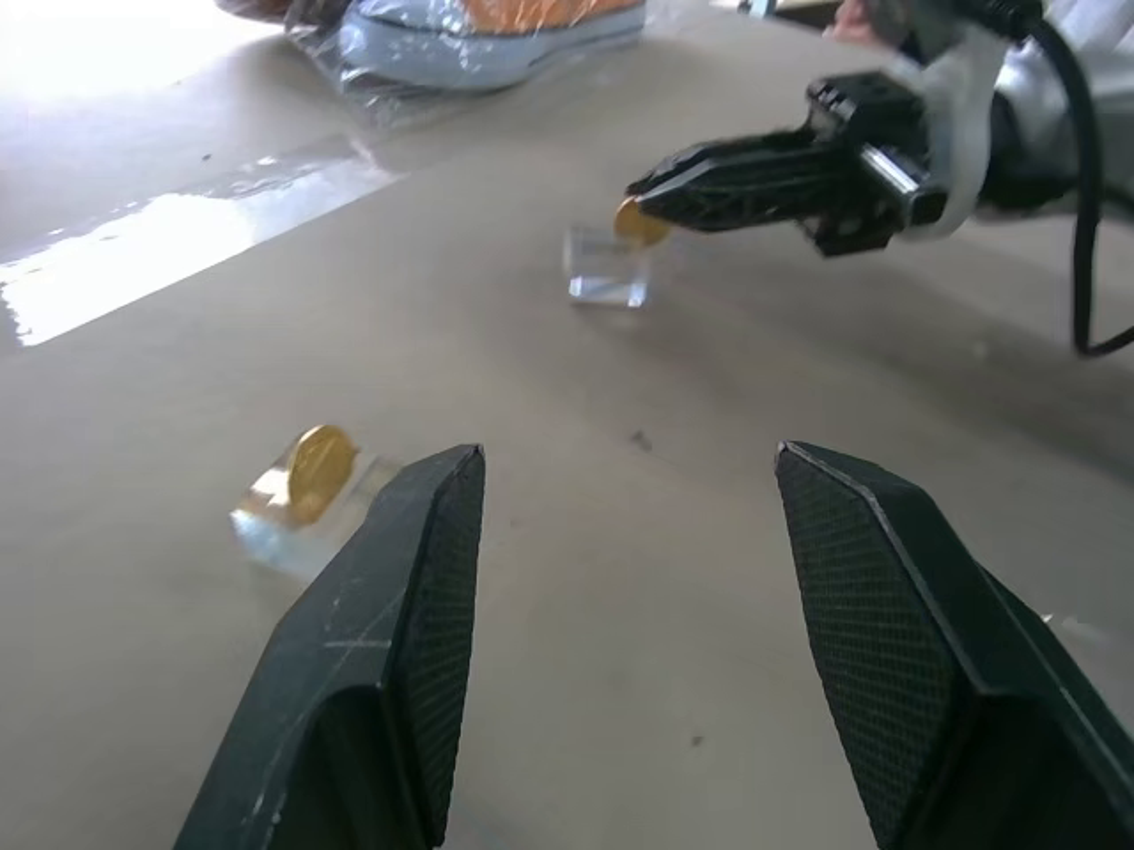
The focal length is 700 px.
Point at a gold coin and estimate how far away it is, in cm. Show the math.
Position in the image: (321, 464)
Endpoints: (296, 521), (337, 427)
Apparent size = sqrt((337 - 296)^2 + (521 - 427)^2) = 103 px
Physical size: about 2.5 cm
Distance = focal length * physical size / apparent size = 700 * 2.5 / 103 = 17.0 cm
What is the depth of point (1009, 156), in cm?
24.6
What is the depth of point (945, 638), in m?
0.06
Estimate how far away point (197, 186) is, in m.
0.29
